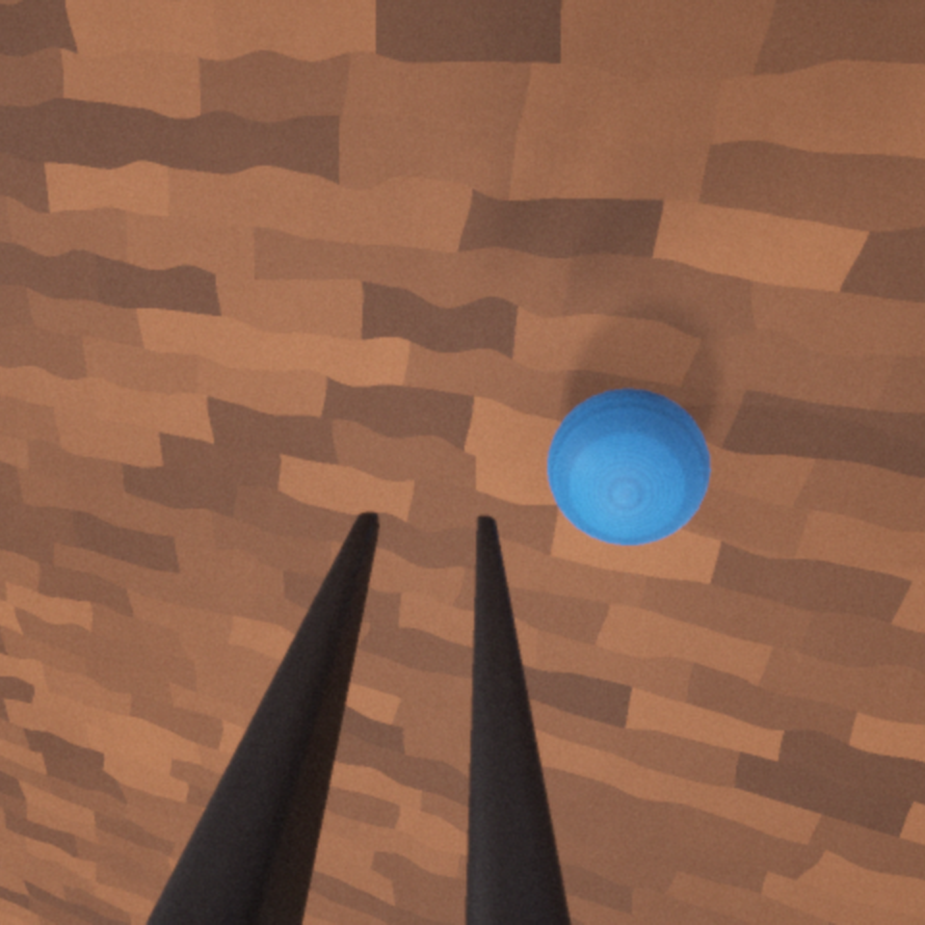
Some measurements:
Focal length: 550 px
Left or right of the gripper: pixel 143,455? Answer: left
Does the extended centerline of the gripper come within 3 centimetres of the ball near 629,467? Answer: no
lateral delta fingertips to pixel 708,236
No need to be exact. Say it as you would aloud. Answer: right by seven centimetres
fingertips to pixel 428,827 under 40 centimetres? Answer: yes
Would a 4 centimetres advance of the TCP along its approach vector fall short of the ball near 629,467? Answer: no
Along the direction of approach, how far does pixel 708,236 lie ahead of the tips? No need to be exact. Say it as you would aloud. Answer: seven centimetres
